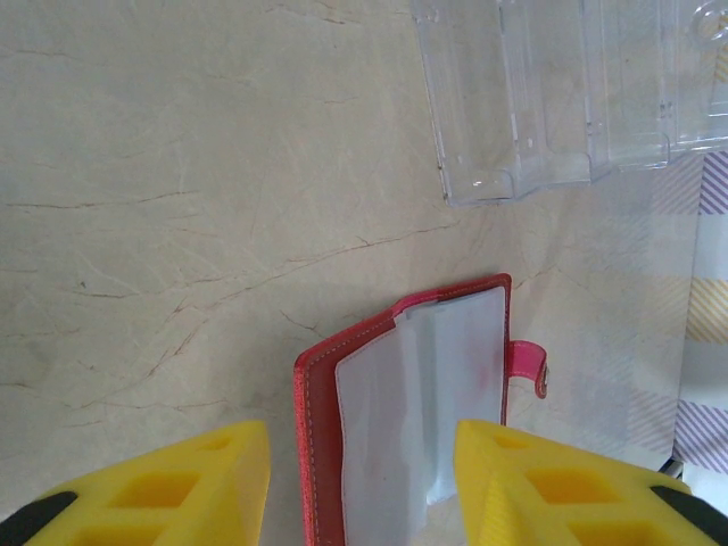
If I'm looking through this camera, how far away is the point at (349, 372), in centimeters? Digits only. 14.8
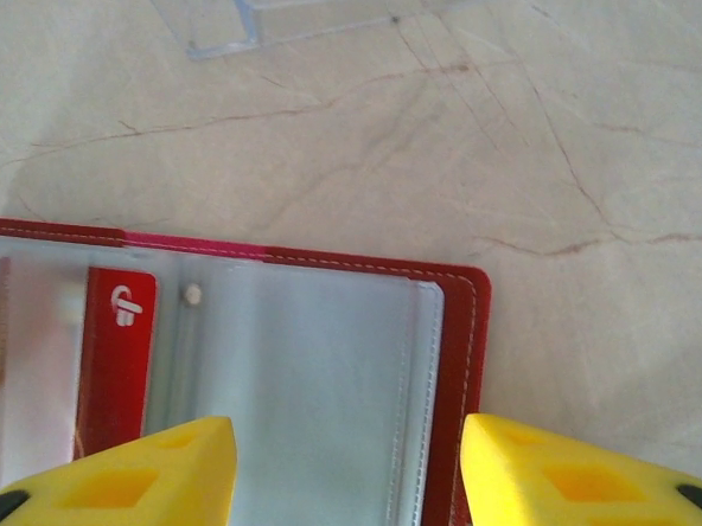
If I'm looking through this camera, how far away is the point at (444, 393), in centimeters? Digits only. 11.9
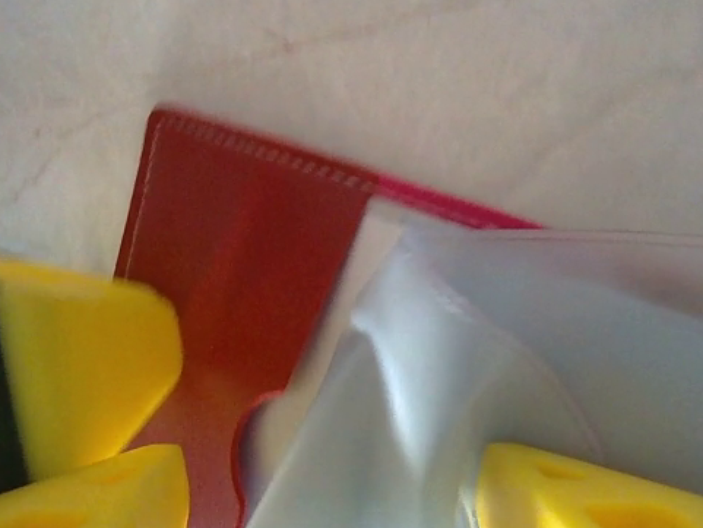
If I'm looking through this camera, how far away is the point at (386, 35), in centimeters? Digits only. 10.3
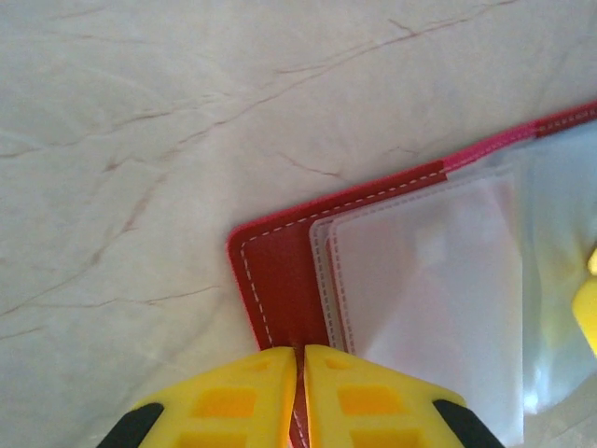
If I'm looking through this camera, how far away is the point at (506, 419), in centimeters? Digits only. 13.1
